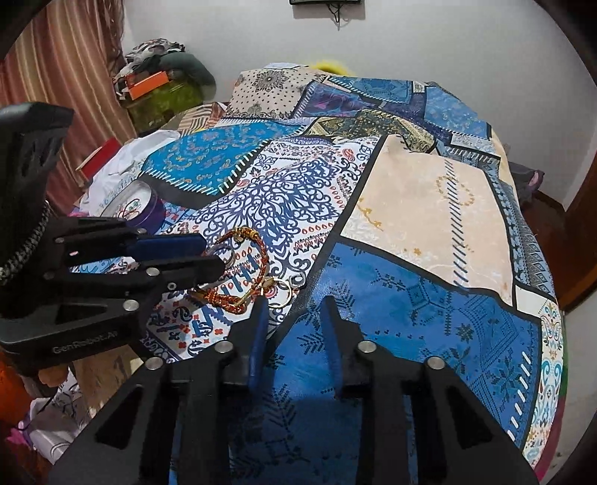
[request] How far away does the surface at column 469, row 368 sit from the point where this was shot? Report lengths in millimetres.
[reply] Close to 91 mm.
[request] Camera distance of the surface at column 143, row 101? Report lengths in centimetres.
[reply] Depth: 110.3 cm.
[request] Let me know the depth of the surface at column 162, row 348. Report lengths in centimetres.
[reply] Looks like 10.4 cm.
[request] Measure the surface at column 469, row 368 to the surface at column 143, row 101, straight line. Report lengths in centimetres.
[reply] Straight line: 184.4 cm.
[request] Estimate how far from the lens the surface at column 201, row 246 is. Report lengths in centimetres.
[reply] About 15.6 cm from the camera.
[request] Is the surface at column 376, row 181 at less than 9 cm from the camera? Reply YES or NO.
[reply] NO.
